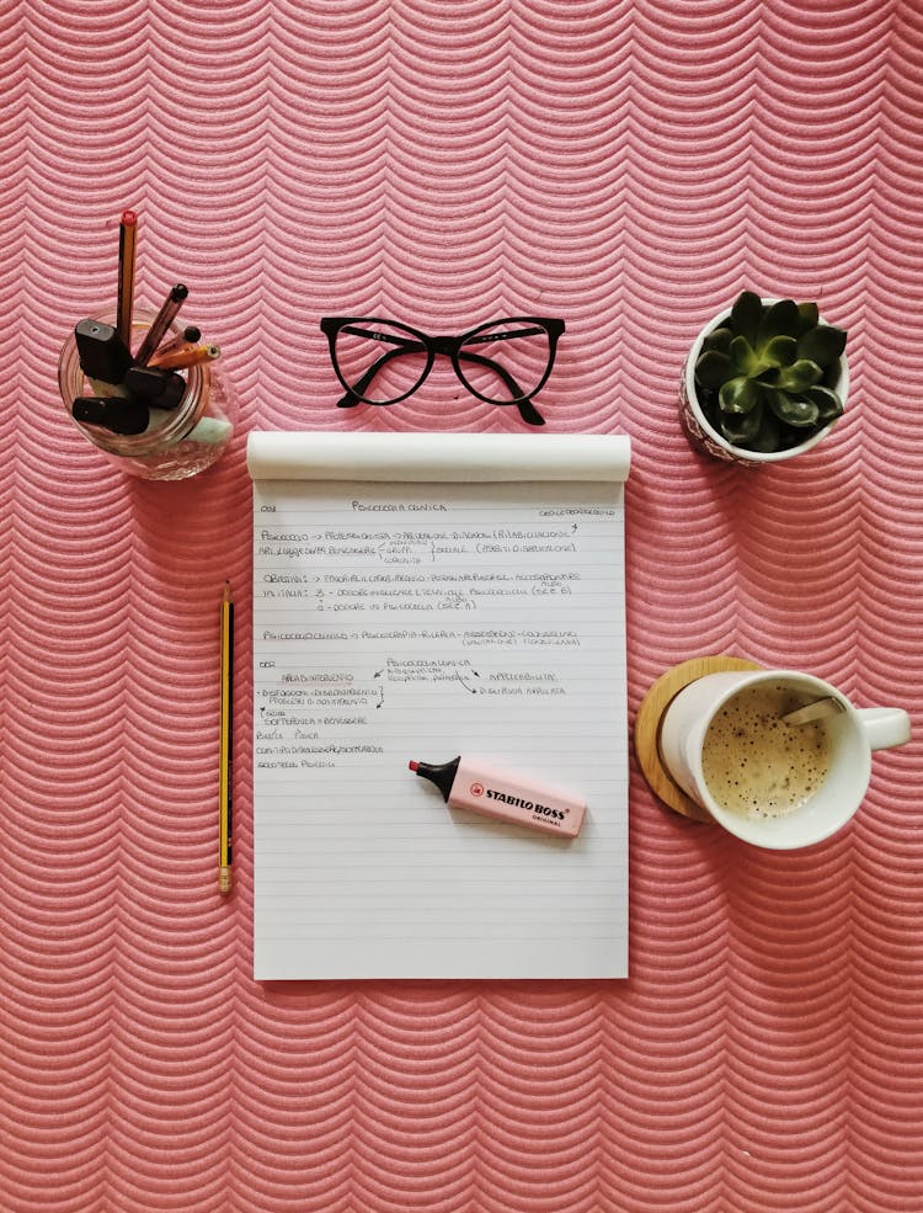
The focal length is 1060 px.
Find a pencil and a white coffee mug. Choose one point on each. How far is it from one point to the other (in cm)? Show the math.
Pencil: at (225, 746), depth ≈ 58.9 cm
White coffee mug: at (766, 744), depth ≈ 54.8 cm
Difference in the image plane ≈ 28.8 cm
Depth difference = 58.9 - 54.8 = 4.1 cm
Total distance = √(difference in the image plane² + depth difference²) = √(28.8² + 4.1²) = 29.1 cm
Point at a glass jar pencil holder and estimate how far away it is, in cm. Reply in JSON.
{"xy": [164, 427], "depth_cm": 52.4}
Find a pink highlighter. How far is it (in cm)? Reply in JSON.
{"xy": [505, 796], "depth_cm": 58.2}
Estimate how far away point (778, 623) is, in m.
0.598
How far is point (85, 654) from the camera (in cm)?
59.6
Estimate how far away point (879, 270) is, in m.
0.603
